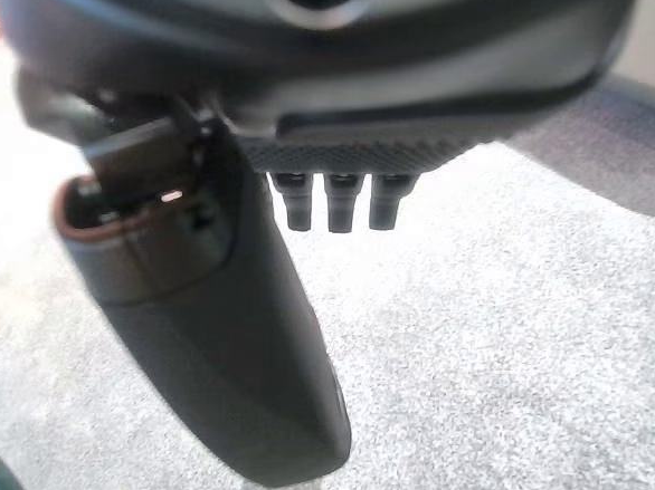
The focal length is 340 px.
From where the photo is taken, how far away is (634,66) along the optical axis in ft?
1.58

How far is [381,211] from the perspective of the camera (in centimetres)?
19.6

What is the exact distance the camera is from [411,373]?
18.09 inches

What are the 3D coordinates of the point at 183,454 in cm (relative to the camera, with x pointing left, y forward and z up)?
(20.9, 48.0, -30.6)

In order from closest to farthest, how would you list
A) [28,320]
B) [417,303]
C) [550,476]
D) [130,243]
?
[130,243], [550,476], [417,303], [28,320]

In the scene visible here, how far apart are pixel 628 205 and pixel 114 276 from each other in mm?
636

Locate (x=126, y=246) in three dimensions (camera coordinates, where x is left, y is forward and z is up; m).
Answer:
(0.036, 0.059, 0.000)

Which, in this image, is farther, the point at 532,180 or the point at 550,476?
the point at 532,180

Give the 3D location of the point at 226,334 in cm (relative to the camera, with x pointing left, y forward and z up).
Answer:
(2.2, 7.2, -1.9)

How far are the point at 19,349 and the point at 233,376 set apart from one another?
2.797ft

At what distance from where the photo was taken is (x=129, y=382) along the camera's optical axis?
563 millimetres

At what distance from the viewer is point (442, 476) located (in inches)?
15.59

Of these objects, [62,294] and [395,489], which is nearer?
[395,489]

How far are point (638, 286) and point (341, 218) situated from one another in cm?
45.4

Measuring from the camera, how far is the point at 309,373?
8.7cm

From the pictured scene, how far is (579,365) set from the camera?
41.3cm

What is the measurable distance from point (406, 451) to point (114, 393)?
0.48m

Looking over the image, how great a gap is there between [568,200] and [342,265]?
13.93 inches

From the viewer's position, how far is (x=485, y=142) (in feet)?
0.23

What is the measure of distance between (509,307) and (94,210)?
50.7cm

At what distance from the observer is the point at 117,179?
6.0 cm

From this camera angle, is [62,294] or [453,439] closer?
[453,439]

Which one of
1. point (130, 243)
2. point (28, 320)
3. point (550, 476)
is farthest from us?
point (28, 320)
